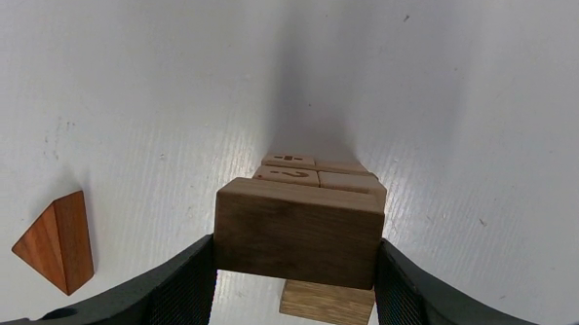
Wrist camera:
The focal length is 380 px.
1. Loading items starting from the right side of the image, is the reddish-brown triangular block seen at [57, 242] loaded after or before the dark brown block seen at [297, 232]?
After
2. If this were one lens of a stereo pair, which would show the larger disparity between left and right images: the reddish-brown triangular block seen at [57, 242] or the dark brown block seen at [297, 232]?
The dark brown block
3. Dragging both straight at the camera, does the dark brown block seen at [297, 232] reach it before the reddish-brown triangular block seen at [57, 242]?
Yes
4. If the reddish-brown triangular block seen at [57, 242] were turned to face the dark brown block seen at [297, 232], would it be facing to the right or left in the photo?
Right
